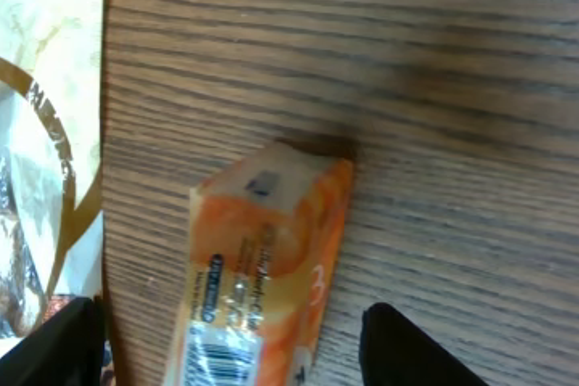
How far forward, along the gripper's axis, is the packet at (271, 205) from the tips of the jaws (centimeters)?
1.4 cm
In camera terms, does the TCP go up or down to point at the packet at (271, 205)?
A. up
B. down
A.
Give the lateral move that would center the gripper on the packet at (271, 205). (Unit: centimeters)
right 0.7 cm
